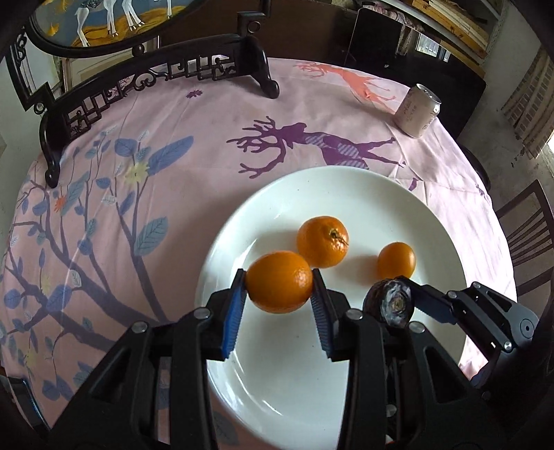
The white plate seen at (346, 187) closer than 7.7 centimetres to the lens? No.
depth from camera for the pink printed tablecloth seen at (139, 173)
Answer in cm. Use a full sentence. Relative to the camera, the pink printed tablecloth seen at (139, 173) sits at a depth of 19 centimetres.
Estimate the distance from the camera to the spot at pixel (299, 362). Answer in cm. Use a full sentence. In camera coordinates, the spot at pixel (299, 362) has a depth of 13 centimetres.
